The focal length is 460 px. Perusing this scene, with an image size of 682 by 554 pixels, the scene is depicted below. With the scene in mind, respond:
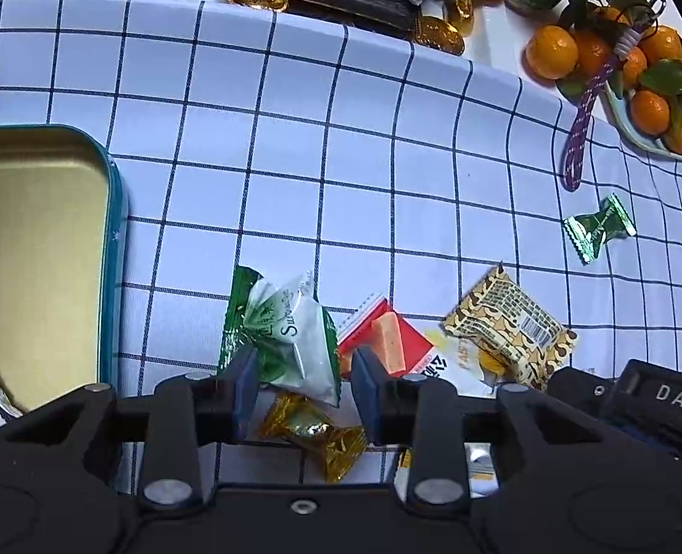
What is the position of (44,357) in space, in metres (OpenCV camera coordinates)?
(-0.145, 0.042, 0.191)

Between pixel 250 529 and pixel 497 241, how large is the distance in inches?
9.57

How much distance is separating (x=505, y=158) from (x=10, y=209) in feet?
0.99

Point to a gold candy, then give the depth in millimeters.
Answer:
(316,432), 202 millimeters

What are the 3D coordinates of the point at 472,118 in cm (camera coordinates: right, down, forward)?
(8.5, -10.0, 27.3)

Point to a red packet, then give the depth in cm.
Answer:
(384, 340), 22.2 cm

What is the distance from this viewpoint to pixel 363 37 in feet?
0.77

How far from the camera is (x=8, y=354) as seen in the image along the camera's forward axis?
186 mm

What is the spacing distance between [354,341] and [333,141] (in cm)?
11.3

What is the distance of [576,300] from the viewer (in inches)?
10.68

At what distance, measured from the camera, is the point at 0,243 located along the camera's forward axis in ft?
0.64

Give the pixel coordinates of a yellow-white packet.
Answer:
(456, 371)

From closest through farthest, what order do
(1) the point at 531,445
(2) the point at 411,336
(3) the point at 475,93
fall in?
(1) the point at 531,445
(2) the point at 411,336
(3) the point at 475,93

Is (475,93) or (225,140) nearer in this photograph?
(225,140)

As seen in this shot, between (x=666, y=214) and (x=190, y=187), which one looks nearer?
(x=190, y=187)

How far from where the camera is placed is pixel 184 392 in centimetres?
9.2

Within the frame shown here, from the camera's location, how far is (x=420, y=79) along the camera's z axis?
0.25 metres

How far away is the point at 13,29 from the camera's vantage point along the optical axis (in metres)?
0.18

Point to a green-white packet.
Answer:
(294, 333)

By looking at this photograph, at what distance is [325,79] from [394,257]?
10.8 centimetres

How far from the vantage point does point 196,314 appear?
217 mm
